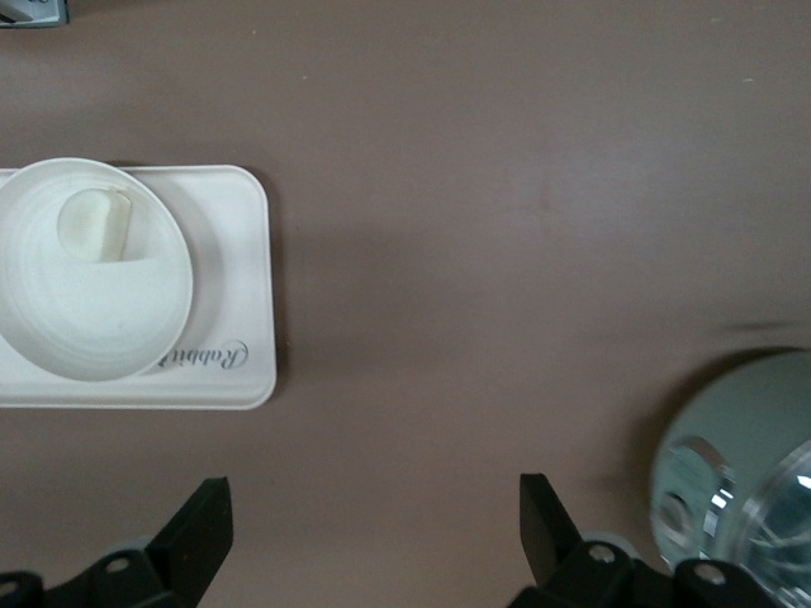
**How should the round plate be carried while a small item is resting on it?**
Keep it level and steady.

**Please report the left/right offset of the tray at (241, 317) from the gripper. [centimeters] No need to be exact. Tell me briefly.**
Roughly 14 cm to the left for the tray at (241, 317).

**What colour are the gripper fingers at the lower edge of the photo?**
The gripper fingers are black.

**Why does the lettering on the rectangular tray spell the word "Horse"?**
The lettering on the tray does not spell "Horse"; it reads "Rabbit".

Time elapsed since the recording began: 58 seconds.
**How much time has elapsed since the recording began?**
A total of 58 seconds has elapsed since the recording began.

